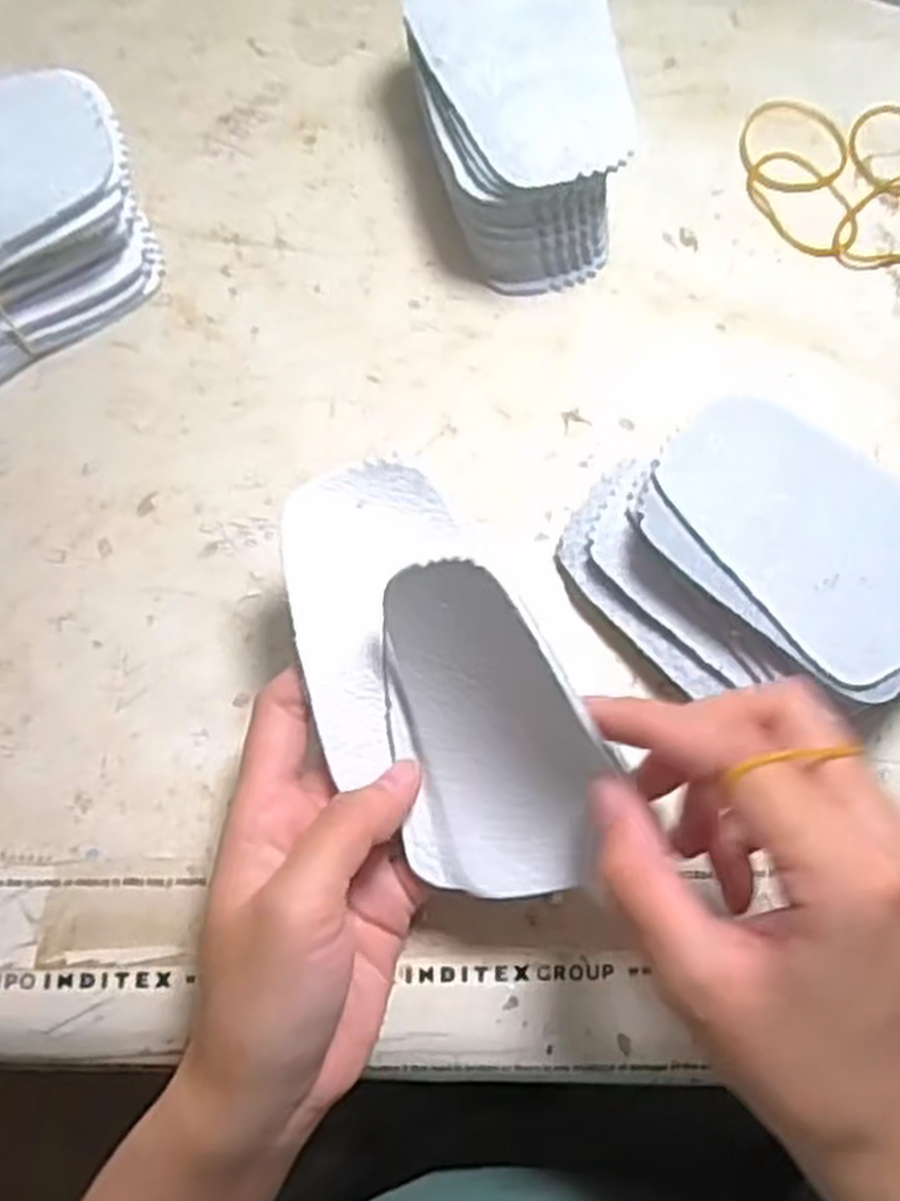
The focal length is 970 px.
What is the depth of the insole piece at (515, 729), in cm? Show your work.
Edges: (469, 559), (513, 900)
True span ≈ 9.4 cm
Span in pixels = √((513 - 469)² + (900 - 559)²) = 344 px
Depth = focal length · true span / span in pixels = 970 · 9.4 / 344 = 26.5 cm
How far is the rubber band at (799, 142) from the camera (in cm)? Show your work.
Edges: (738, 147), (847, 147)
True span ≈ 4.4 cm
Span in pixels = 847 - 738 = 109 px
Depth = focal length · true span / span in pixels = 970 · 4.4 / 109 = 39.2 cm
